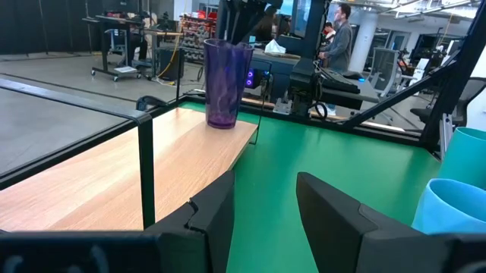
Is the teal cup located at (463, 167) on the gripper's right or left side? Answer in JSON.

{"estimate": "right"}

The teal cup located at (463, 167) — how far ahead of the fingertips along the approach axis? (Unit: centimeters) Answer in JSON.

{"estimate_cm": 23.7}

